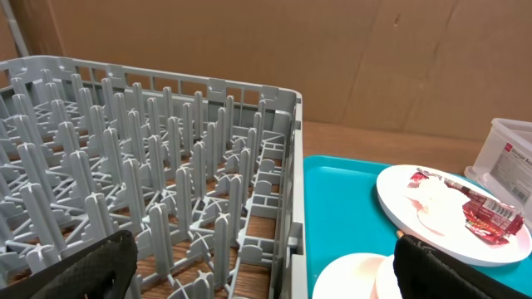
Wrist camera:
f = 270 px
### Where, right or left, would the red snack wrapper located at (494, 223) be in a left-right mirrored copy of the picture?
Options: left | right
left

### Which way, left or right, would I slide the gripper in a photo edit to move it away from the red snack wrapper located at (494, 223)?
Options: left | right
left

### Which half, bottom or top, does the round white plate located at (460, 244) occupy after the frame is given a three-quarter turn anticlockwise?
Options: bottom | top
bottom

